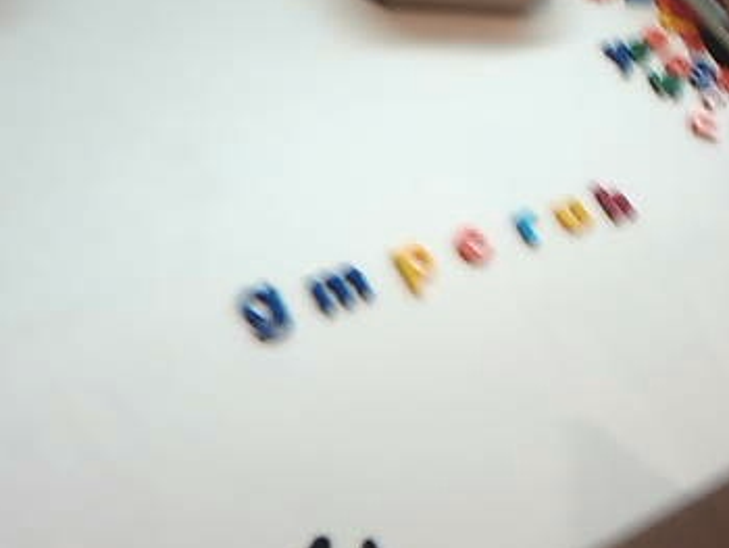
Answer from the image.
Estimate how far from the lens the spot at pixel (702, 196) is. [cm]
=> About 70.1 centimetres.
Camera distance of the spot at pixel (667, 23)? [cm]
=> It's roughly 79.7 centimetres from the lens.
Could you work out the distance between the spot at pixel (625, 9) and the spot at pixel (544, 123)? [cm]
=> Somewhere around 18.1 centimetres.
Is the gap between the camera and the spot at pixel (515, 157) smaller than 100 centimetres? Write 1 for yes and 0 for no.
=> 1
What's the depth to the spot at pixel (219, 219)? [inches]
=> Depth: 22.0 inches.
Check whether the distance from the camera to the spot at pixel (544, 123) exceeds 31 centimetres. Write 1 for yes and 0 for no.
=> 1
